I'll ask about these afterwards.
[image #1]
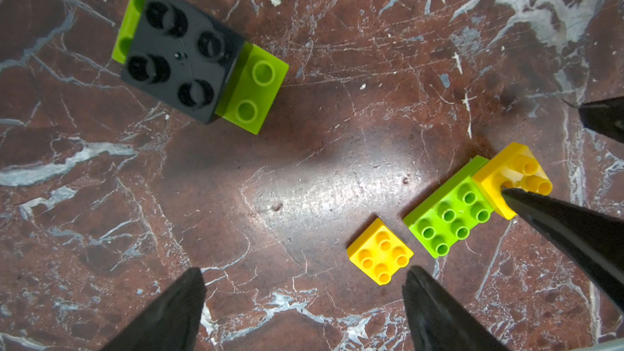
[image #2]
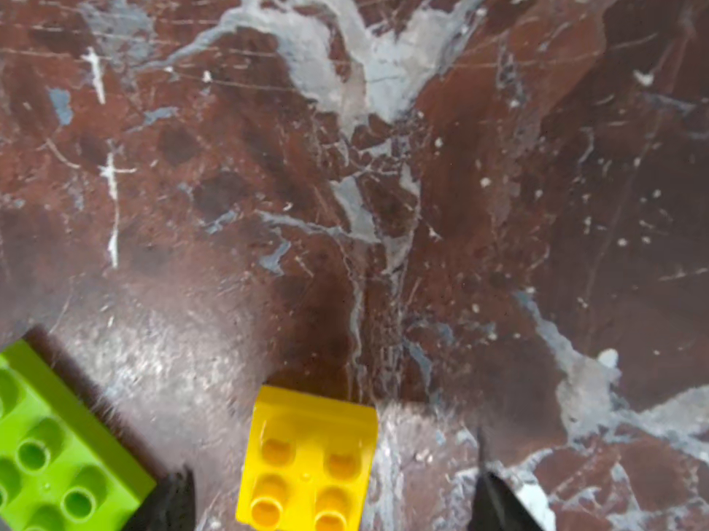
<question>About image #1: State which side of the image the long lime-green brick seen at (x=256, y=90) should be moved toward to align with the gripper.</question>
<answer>right</answer>
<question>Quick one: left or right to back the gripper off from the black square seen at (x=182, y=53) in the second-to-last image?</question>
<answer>right</answer>
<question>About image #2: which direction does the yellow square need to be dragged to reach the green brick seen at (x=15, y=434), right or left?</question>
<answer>left</answer>
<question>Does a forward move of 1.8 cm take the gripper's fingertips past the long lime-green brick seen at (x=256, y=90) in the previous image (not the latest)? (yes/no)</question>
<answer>no</answer>
